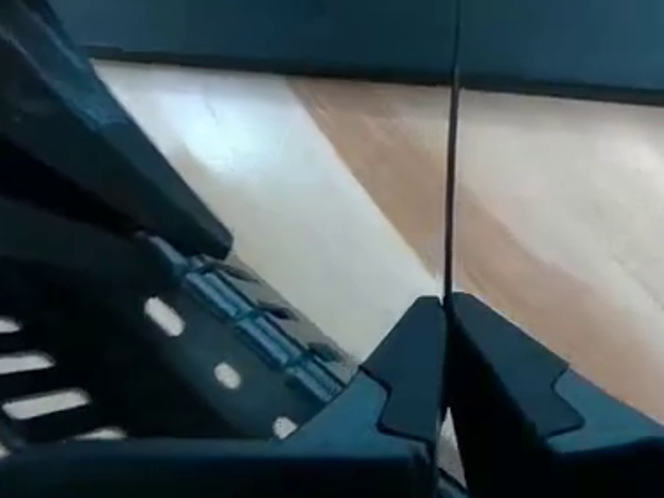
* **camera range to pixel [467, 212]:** 7.1 in.
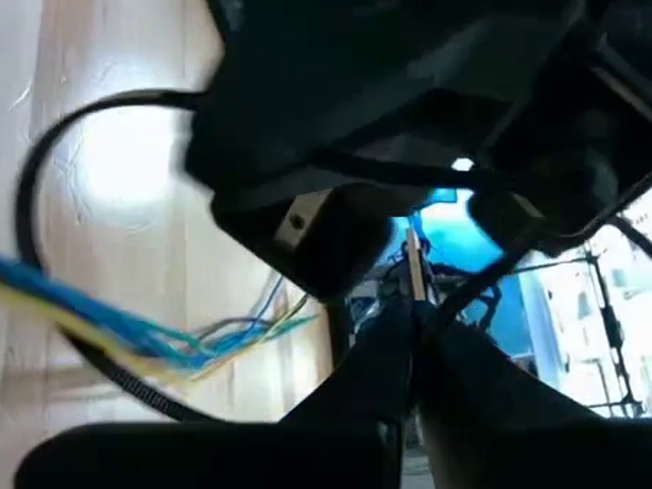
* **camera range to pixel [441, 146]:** 4.9 in.
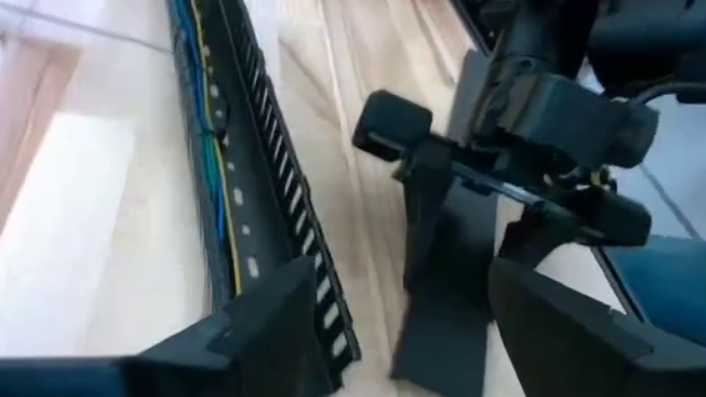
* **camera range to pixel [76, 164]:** 9.3 in.
